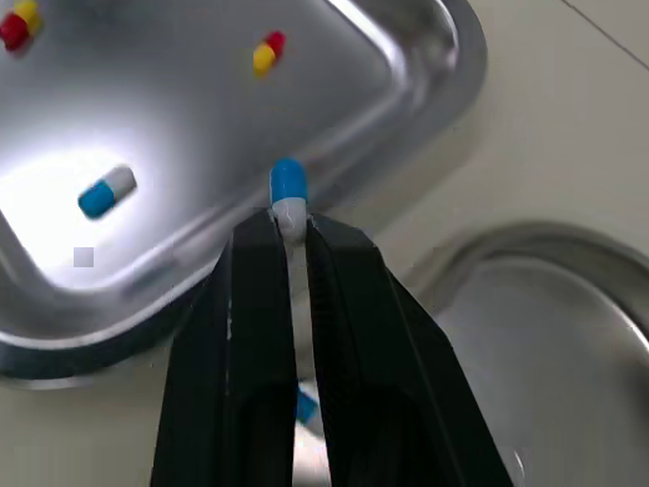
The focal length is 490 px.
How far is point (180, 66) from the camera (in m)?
0.20
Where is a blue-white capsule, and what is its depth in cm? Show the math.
Location: (119, 181)
Endpoints: (82, 212), (133, 172)
Apparent size = √((133 − 82)² + (212 − 172)²) = 65 px
Physical size ≈ 2.2 cm
Depth = focal length × physical size ÷ apparent size = 490 × 2.2 ÷ 65 = 16.6 cm
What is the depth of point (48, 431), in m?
0.14
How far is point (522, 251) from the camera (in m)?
0.17
